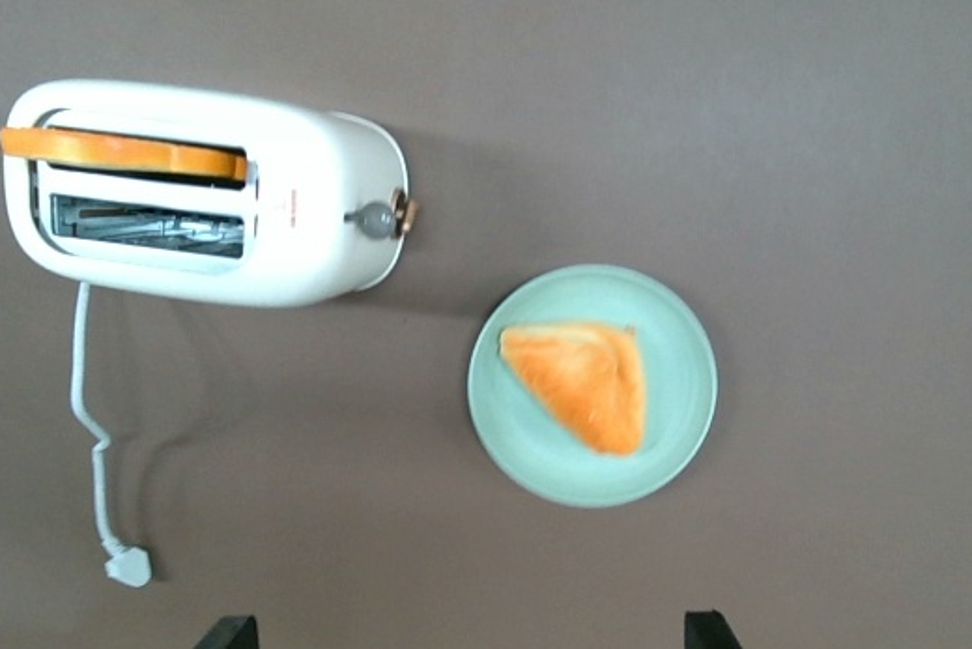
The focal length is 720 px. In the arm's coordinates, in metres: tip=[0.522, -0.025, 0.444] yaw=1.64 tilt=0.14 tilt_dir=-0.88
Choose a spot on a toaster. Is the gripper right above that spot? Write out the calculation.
Toaster: at (200, 193)
Going straight down, the gripper lands at: (578, 310)
Error right in the image ≈ -0.226 m
Error up in the image ≈ 0.096 m
Image right, in the arm's axes = (cos(yaw), sin(yaw)) = (cos(1.64), sin(1.64)) = (-0.069, 0.998)
Image up, in the arm's axes = (-sin(yaw), cos(yaw)) = (-0.998, -0.069)
Move = error right × image right + error up × image up = -0.226 × (-0.069, 0.998) + 0.096 × (-0.998, -0.069) = (-0.080, -0.232) m
Goal = tip + move = (0.522, -0.025) + (-0.080, -0.232) = (0.442, -0.257) m
Length of the move = √((-0.080)² + (-0.232)²) = 0.245 m
Lined up (within 0.02 m)? 0.245 ≥ 0.02, so no
